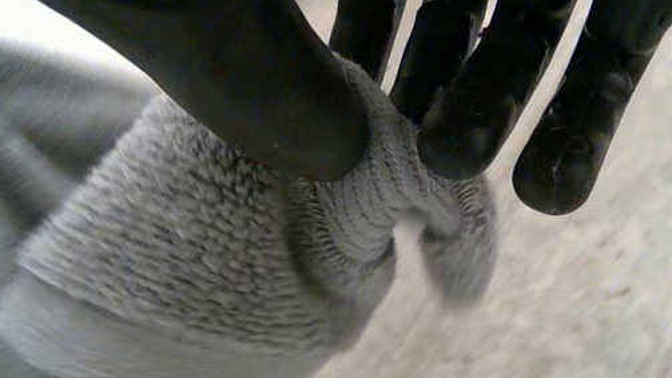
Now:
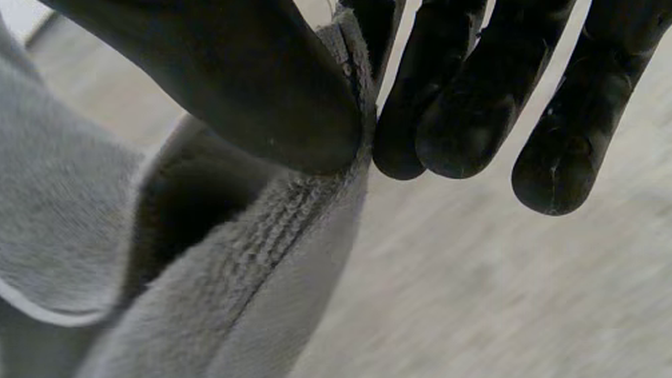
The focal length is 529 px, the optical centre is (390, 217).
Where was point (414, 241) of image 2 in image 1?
out of view
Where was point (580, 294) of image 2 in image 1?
out of view
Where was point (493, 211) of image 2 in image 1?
out of view
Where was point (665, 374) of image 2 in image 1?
out of view
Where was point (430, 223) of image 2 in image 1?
out of view
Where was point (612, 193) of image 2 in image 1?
out of view
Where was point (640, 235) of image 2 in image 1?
out of view
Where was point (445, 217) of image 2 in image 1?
out of view
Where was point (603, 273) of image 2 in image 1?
out of view
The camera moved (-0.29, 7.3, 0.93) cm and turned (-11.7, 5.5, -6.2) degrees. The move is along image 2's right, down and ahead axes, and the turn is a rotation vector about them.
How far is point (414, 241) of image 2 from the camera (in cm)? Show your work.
In image 1: out of view, so can't triangulate
Estimated depth ≈ 58.5 cm
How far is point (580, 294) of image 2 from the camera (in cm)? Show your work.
In image 1: out of view, so can't triangulate
Estimated depth ≈ 52.9 cm
